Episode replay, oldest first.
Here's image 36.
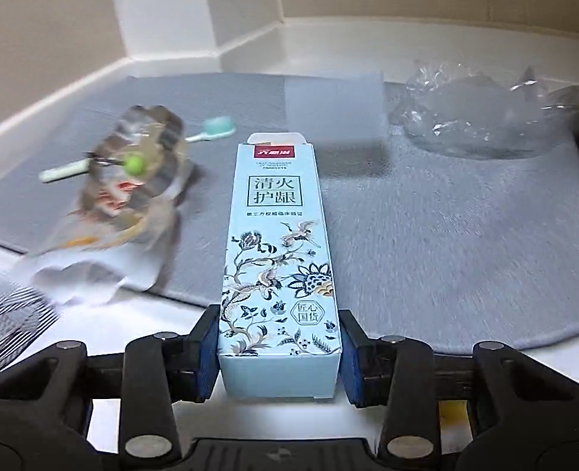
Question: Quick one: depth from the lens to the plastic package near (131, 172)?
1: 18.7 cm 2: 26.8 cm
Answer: 2

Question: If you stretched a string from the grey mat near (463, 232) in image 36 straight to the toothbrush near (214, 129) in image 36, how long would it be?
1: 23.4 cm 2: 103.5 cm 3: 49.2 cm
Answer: 1

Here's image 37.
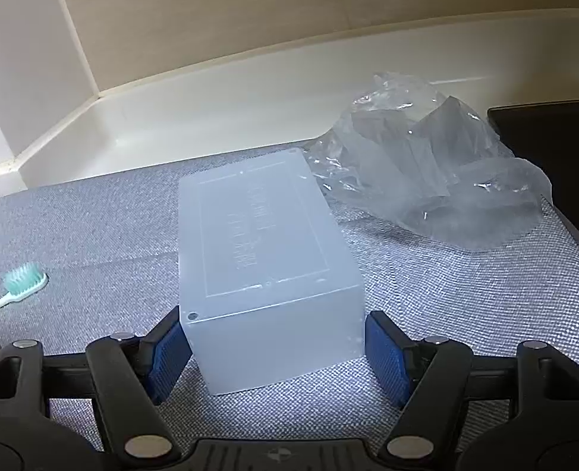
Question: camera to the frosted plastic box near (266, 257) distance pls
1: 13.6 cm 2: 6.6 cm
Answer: 1

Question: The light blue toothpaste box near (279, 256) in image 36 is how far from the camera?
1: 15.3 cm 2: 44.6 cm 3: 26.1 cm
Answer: 1

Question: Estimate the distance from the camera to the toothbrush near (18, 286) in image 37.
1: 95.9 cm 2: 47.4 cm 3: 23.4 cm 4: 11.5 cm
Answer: 3

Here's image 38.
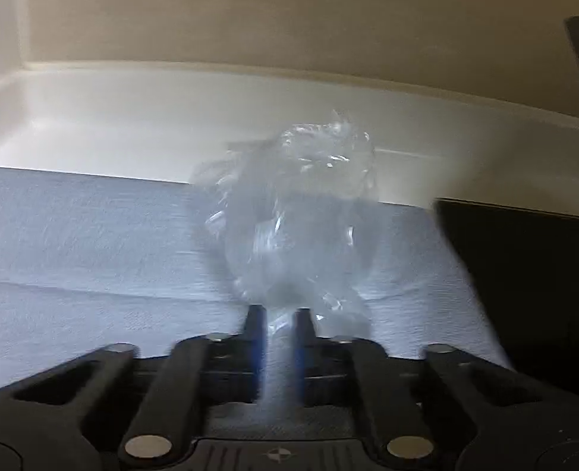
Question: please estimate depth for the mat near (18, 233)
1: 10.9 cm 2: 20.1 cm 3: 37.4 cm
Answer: 2

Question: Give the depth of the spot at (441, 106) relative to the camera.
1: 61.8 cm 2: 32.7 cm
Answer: 2

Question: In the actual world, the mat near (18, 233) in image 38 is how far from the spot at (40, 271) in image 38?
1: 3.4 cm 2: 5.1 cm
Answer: 1

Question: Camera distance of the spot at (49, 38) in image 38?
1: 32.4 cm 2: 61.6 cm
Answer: 1

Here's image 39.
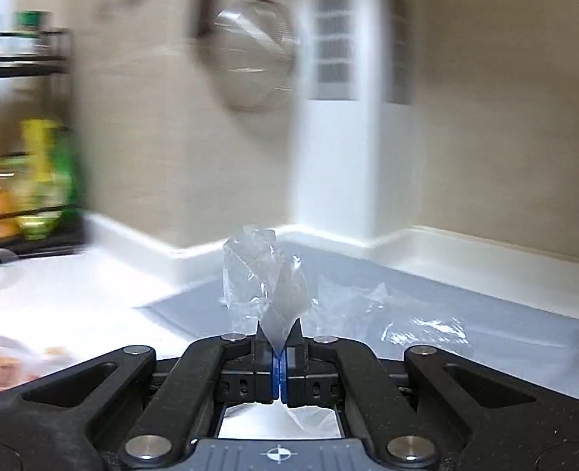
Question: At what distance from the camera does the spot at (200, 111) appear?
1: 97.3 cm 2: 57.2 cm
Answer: 2

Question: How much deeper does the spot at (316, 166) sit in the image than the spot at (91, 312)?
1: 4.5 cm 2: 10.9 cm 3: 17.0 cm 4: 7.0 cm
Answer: 3

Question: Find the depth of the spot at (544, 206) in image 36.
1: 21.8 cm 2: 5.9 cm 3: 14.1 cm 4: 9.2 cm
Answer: 1

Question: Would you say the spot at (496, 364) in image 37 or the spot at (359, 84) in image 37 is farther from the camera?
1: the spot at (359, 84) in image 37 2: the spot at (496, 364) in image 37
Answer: 1

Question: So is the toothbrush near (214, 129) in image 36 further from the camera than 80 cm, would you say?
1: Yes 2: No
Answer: 2

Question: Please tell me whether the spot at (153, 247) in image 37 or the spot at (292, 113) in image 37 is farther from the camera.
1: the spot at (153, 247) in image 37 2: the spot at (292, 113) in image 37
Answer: 2

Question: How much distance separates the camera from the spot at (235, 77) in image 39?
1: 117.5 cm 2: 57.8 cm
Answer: 2

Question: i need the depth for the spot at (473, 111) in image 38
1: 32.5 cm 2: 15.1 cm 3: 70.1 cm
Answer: 1

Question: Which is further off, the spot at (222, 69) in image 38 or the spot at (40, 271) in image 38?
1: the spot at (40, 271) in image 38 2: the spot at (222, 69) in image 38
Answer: 2

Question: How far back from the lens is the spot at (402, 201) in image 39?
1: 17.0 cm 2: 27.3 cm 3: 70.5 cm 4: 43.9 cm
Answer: 3

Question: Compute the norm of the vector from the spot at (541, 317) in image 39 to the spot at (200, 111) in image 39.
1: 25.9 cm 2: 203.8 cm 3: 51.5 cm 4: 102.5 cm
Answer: 3

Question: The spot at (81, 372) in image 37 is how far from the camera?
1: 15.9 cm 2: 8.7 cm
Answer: 2

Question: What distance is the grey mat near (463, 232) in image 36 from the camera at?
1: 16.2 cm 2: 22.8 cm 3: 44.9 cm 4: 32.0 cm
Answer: 2

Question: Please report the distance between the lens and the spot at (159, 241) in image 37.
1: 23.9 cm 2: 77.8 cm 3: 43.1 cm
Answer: 1

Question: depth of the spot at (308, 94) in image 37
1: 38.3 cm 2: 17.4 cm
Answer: 1

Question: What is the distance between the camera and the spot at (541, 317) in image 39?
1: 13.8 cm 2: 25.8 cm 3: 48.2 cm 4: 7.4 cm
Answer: 3

